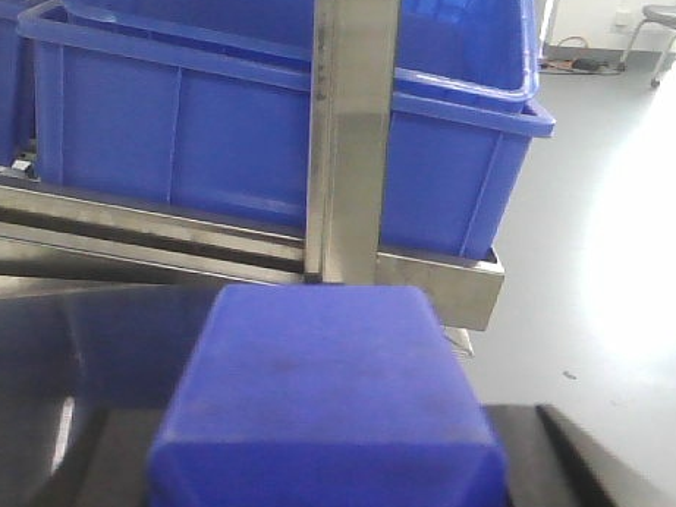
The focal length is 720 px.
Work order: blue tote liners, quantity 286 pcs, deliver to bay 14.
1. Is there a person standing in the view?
No, nobody is visible in the view.
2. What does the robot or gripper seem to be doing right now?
It seems to be holding or handling a blue block-shaped object near a metal rack.
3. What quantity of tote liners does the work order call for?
The work order calls for 286 pcs.
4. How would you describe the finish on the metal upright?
It has a shiny metallic finish with some small dark marks on it.
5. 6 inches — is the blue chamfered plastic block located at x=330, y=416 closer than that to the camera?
yes
